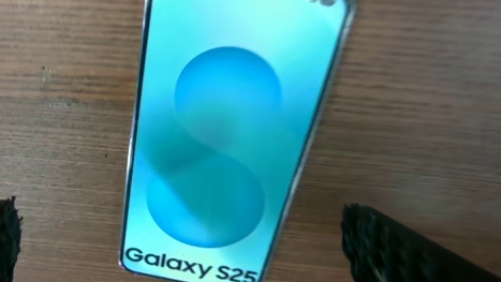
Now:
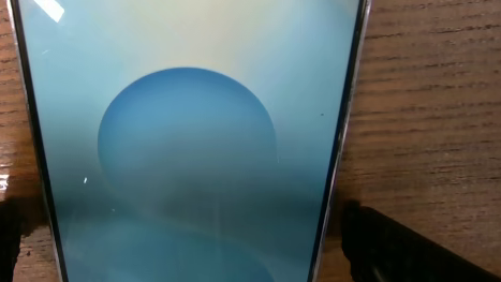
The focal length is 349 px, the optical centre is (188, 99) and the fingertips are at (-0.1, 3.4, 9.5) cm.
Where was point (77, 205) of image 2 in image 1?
[152, 124]
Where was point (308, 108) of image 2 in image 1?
[303, 83]
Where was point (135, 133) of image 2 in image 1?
[199, 83]
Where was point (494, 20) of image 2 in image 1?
[422, 52]
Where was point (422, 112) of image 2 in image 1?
[374, 101]
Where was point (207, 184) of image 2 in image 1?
[234, 122]
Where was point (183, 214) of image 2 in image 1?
[215, 139]
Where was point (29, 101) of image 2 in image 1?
[142, 54]
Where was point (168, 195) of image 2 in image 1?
[208, 125]
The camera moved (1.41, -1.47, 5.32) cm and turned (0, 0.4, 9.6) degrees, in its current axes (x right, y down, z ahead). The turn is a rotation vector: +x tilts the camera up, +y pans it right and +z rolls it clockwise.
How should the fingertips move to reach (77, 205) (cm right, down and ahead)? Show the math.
In image 1: (152, 124)
Lens distortion: small
Corrected for the turn = (152, 124) rotated by (0, -0.4, -9.6) degrees = (154, 130)
Parallax in x = 154 - 77 = 77 px
Pixels from centre = 154 - 188 = -34 px
Depth = (focal length · move right - pixels from centre · move ahead) / parallax = (349 · 1.41 - (-34) · 5.32) / 77 = (492.09 - (-180.88)) / 77 = 672.97 / 77 = 8.7 cm
Right of the camera = (x - centre x) · depth / focal length = (77 - 188) · 8.7 / 349 = -2.8 cm
Down from the camera = (y - centre y) · depth / focal length = (205 - 99) · 8.7 / 349 = 2.6 cm
From the fingertips = (right, down, depth) - fingertips = (-2.8, 2.6, 8.7) - (-0.1, 3.4, 9.5) = (-2.7, -0.8, -0.8) cm
Between the fingers? maybe
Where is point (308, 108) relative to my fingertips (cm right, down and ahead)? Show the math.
In image 1: (303, 83)
Lens distortion: small
Corrected for the turn = (303, 83) rotated by (0, -0.4, -9.6) degrees = (296, 64)
Parallax in y = 64 - 108 = -44 px
Pixels from centre = 64 - 99 = -35 px
Depth = (focal length · move down - pixels from centre · move ahead) / parallax = (349 · (-1.47) - (-35) · 5.32) / (-44) = (-513.03 - (-186.2)) / (-44) = -326.83 / (-44) = 7.4 cm
Right of the camera = (x - centre x) · depth / focal length = (308 - 188) · 7.4 / 349 = 2.5 cm
Down from the camera = (y - centre y) · depth / focal length = (108 - 99) · 7.4 / 349 = 0.2 cm
From the fingertips = (right, down, depth) - fingertips = (2.5, 0.2, 7.4) - (-0.1, 3.4, 9.5) = (2.6, -3.2, -2.1) cm
Between the fingers? no
